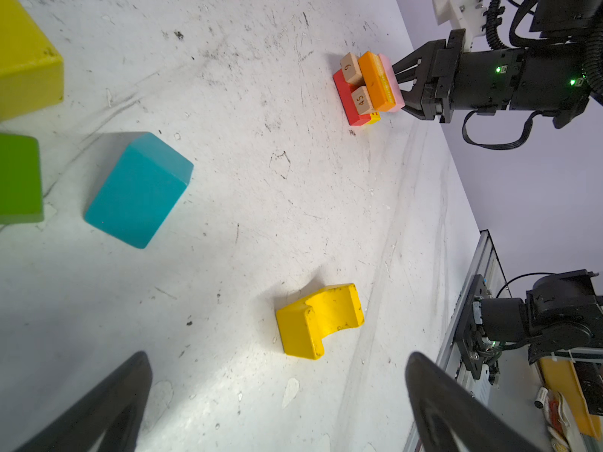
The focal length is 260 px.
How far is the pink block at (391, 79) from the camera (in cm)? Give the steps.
True size ≈ 6.5 cm
Edges: (387, 58), (397, 111)
Apparent size = √((397 − 387)² + (111 − 58)²) = 54 px
Depth = focal length × true size ÷ apparent size = 260 × 6.5 ÷ 54 = 31.3 cm
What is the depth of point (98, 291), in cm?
11.6
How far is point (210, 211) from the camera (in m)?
0.160
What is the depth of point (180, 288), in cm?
13.9
